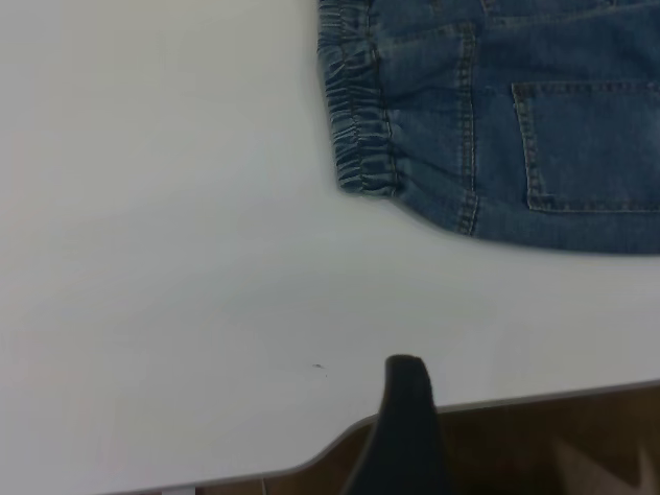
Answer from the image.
### What distance is the point at (179, 285) from the camera at?
38.0cm.

### What distance is the point at (170, 173) from the camera at?
41.7cm.

### What distance is the point at (191, 213) from the camera at?
40.3cm.

### What distance is the point at (548, 297) from the camera at?
36.4cm.

### What distance is the point at (143, 63) from the camera at?
46.2cm.

### What distance is the point at (110, 249) from the camera at?
39.3cm.

### Kindly provide the distance between the point at (548, 297) and the point at (191, 213).
22.0cm.

### What depth would a depth sensor at the camera report for the point at (260, 391)?
34.6cm.

